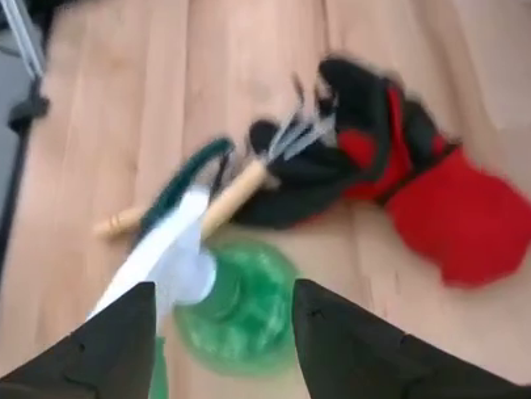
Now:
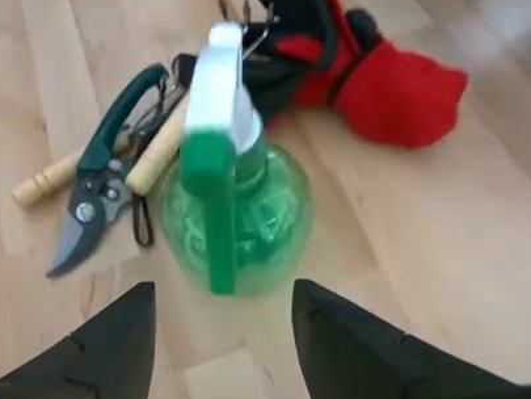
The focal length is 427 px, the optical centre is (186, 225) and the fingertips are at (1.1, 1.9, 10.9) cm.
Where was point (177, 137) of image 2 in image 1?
[224, 212]
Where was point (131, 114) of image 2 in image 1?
[192, 181]
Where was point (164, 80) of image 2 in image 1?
[227, 153]
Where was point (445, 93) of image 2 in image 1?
[506, 234]
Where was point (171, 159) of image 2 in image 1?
[217, 228]
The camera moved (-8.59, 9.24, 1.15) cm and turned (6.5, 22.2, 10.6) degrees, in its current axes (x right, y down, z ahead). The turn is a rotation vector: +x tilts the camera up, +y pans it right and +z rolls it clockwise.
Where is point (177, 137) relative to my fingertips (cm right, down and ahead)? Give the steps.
Same point in image 1: (224, 212)
Lens distortion: small
Corrected for the turn = (224, 212) rotated by (-6.5, -22.2, -10.6) degrees = (57, 270)
Parallax in y = 270 - 137 = 133 px
Pixels from centre = 270 - 225 = 45 px
Depth = (focal length * move down - pixels from centre * move ahead) / parallax = (427 * 9.24 - 45 * 1.15) / 133 = (3945.48 - 51.75) / 133 = 3893.73 / 133 = 29.3 cm
Right of the camera = (x - centre x) * depth / focal length = (177 - 186) * 29.3 / 427 = -0.6 cm
Down from the camera = (y - centre y) * depth / focal length = (137 - 225) * 29.3 / 427 = -6.0 cm
From the fingertips = (right, down, depth) - fingertips = (-0.6, -6.0, 29.3) - (1.1, 1.9, 10.9) = (-1.7, -7.9, 18.4) cm
Between the fingers? no
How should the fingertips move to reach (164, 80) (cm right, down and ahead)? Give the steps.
Same point in image 1: (227, 153)
Lens distortion: small
Corrected for the turn = (227, 153) rotated by (-6.5, -22.2, -10.6) degrees = (49, 210)
Parallax in y = 210 - 80 = 130 px
Pixels from centre = 210 - 225 = -15 px
Depth = (focal length * move down - pixels from centre * move ahead) / parallax = (427 * 9.24 - (-15) * 1.15) / 130 = (3945.48 - (-17.25)) / 130 = 3962.73 / 130 = 30.5 cm
Right of the camera = (x - centre x) * depth / focal length = (164 - 186) * 30.5 / 427 = -1.6 cm
Down from the camera = (y - centre y) * depth / focal length = (80 - 225) * 30.5 / 427 = -10.4 cm
From the fingertips = (right, down, depth) - fingertips = (-1.6, -10.4, 30.5) - (1.1, 1.9, 10.9) = (-2.7, -12.3, 19.6) cm
Between the fingers? no
